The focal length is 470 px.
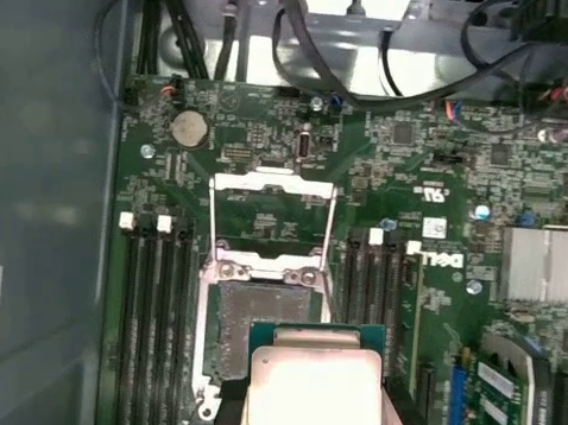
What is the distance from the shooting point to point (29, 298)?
187 mm

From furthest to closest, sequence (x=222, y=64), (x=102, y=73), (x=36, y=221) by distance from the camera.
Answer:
1. (x=222, y=64)
2. (x=102, y=73)
3. (x=36, y=221)

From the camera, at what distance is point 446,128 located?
0.901ft

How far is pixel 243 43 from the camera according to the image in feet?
0.94

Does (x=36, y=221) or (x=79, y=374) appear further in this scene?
(x=79, y=374)

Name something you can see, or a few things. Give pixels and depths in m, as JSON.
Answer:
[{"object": "open socket", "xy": [247, 302], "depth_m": 0.269}, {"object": "cpu", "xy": [307, 389], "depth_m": 0.150}]

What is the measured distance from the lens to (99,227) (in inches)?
10.16

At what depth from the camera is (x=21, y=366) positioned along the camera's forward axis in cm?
18.7

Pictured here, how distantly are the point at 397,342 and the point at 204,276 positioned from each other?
116 mm

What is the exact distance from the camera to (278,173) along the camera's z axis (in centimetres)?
27.2

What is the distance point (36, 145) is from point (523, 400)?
227 mm

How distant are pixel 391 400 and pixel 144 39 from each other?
246mm

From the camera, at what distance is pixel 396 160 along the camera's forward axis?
10.78 inches

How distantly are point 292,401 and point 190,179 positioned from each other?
0.15 metres

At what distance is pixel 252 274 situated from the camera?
0.27 m

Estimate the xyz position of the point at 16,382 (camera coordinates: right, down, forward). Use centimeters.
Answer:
(-10.5, 6.7, 18.4)

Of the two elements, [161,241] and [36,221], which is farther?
[161,241]

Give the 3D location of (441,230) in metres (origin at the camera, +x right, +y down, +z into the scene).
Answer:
(0.092, 0.011, 0.274)
